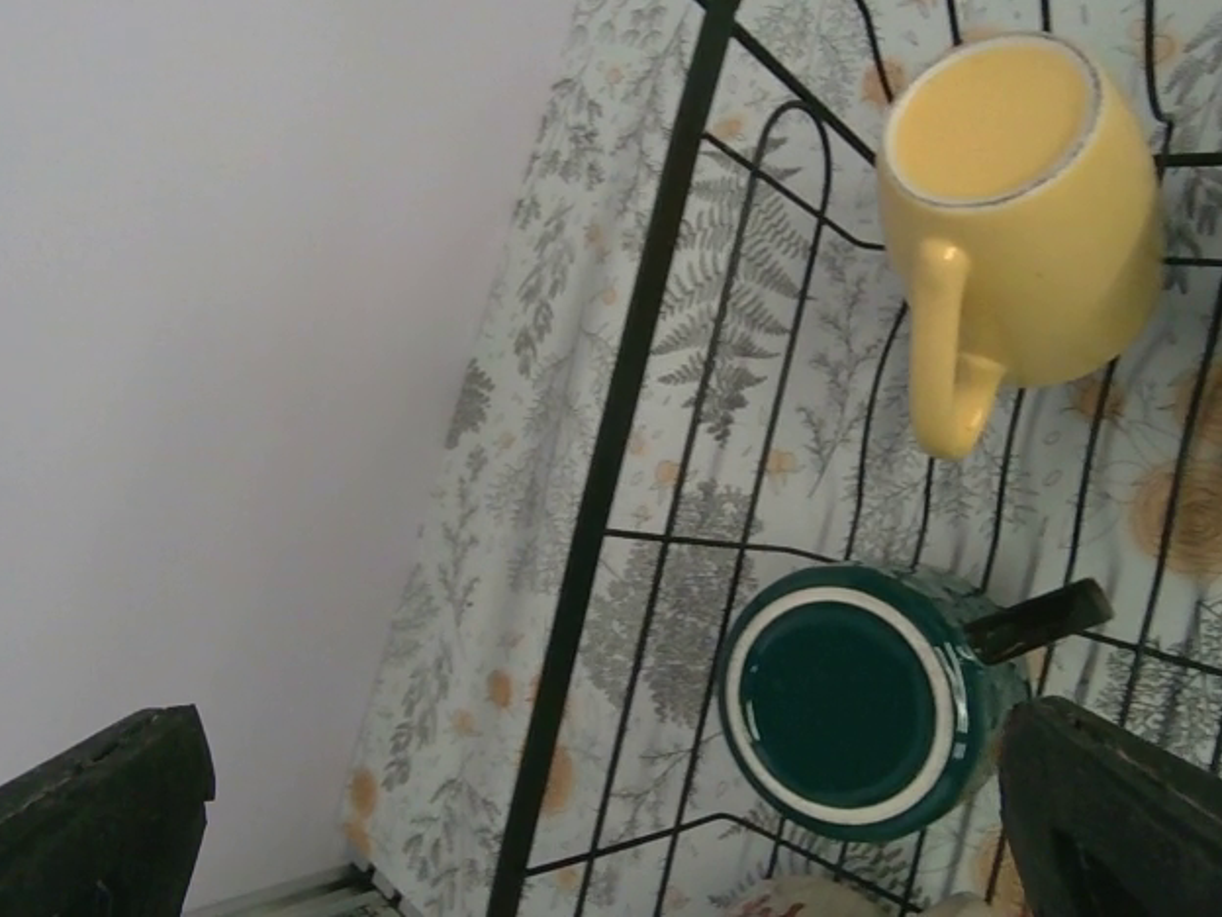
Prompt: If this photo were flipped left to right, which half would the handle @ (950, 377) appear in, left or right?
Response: Left

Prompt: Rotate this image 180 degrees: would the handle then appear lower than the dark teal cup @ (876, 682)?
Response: Yes

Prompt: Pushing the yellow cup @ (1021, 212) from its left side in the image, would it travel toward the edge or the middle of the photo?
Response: The edge

